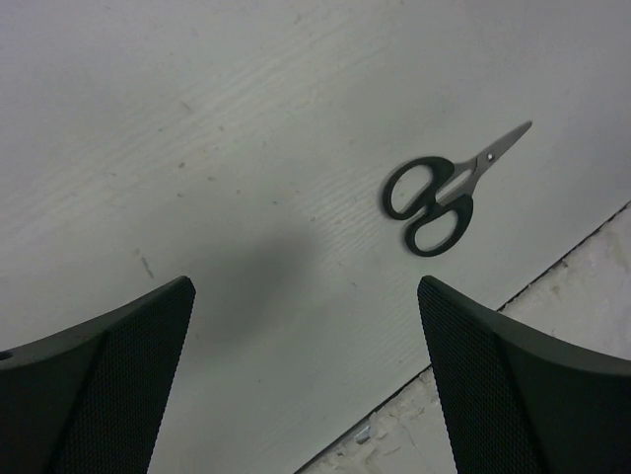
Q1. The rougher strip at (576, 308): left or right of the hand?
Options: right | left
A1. right

